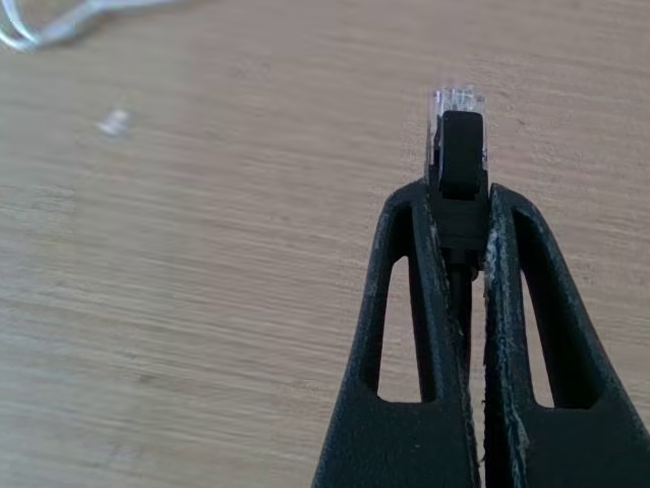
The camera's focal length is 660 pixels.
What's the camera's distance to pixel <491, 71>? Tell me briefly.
Along the camera's viewing axis, pixel <491, 71> is 28.5 centimetres out.
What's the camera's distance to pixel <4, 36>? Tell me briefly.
Along the camera's viewing axis, pixel <4, 36> is 31.4 centimetres out.
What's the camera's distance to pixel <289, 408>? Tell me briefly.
Along the camera's viewing axis, pixel <289, 408> is 24.7 centimetres out.
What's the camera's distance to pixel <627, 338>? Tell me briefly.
Along the camera's viewing axis, pixel <627, 338> is 24.3 centimetres out.
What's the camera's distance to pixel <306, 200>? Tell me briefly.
Along the camera's viewing axis, pixel <306, 200> is 27.4 centimetres out.
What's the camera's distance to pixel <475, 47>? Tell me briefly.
Along the camera's viewing axis, pixel <475, 47> is 28.9 centimetres out.
